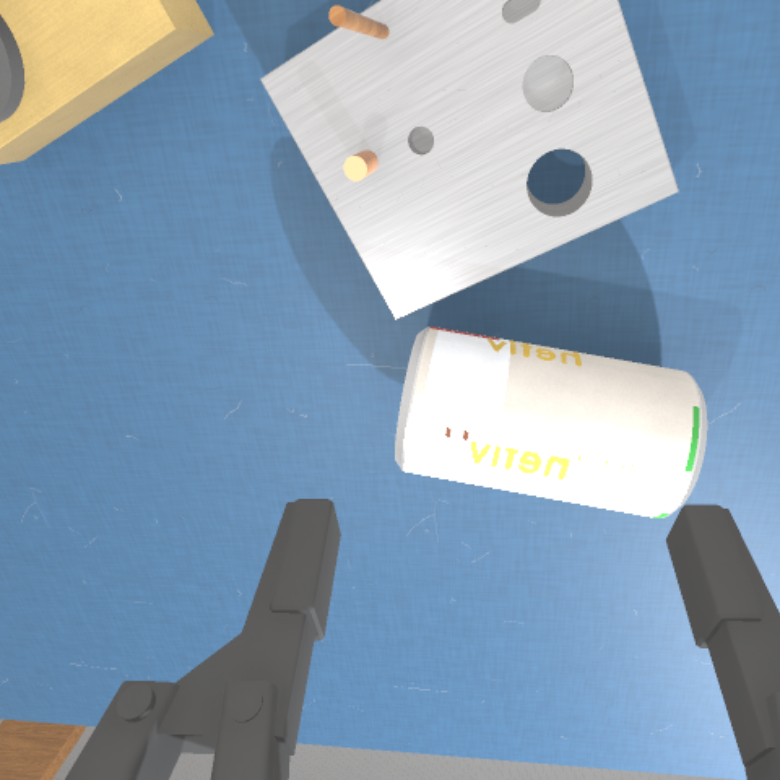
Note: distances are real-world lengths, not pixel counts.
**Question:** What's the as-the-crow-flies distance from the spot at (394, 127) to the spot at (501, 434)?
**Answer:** 12 centimeters.

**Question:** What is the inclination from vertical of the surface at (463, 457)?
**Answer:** 82 deg.

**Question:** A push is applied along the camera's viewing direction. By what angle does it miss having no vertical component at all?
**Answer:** 60 deg.

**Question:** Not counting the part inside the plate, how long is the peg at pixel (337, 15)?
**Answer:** 6 centimeters.

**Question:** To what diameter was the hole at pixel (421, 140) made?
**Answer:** 1 centimeter.

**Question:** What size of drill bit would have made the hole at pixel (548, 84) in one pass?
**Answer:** 2 centimeters.

